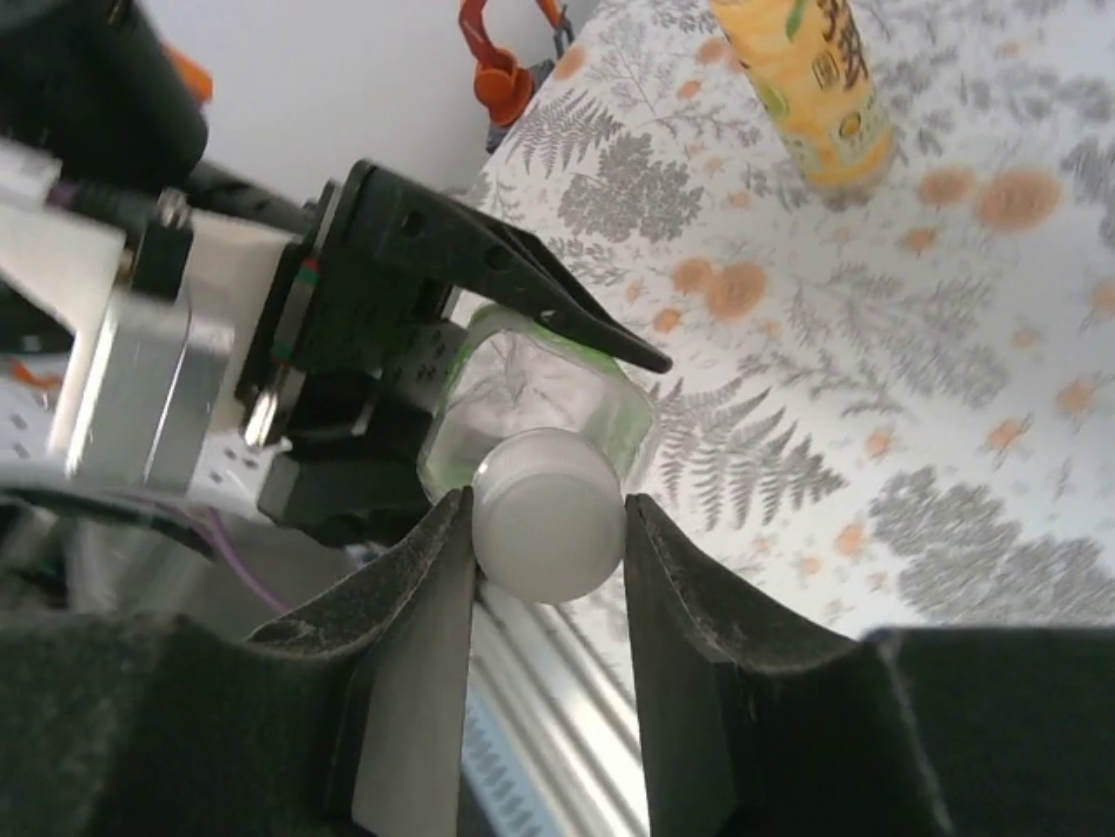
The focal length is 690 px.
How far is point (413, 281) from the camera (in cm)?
22.0
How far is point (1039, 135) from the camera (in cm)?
39.9
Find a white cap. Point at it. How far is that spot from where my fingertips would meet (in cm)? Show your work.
Where the fingertips would meet: at (552, 504), depth ≈ 14.9 cm
White cap: at (547, 510), depth ≈ 13.6 cm
Ahead = object depth - fingertip depth = 13.6 - 14.9 = -1.3 cm
Right of the fingertips ≈ -0.1 cm
Down from the fingertips ≈ 0.0 cm
Straight-line distance = sqrt(ahead^2 + right^2 + down^2) = sqrt((-1.3)^2 + (-0.1)^2 + 0.0^2) = 1.3 cm
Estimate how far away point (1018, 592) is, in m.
0.333
